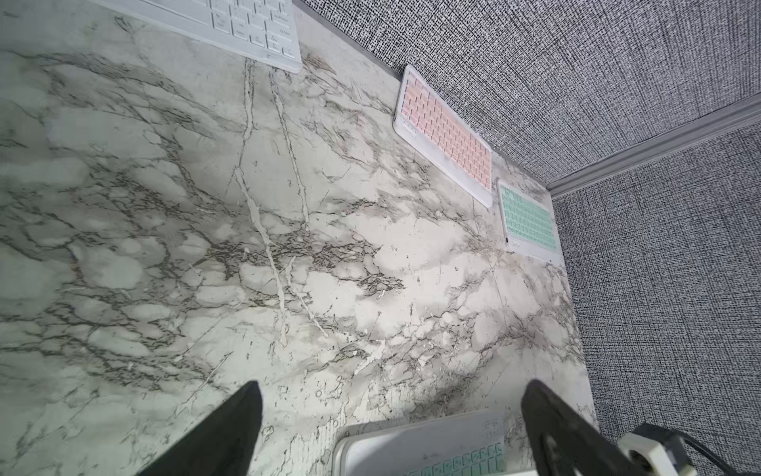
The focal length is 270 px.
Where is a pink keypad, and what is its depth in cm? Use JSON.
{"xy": [424, 110], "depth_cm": 45.4}
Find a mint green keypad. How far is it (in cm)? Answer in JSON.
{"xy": [527, 219], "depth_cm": 60.4}
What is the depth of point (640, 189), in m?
0.66
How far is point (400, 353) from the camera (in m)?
0.30
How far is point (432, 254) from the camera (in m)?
0.38
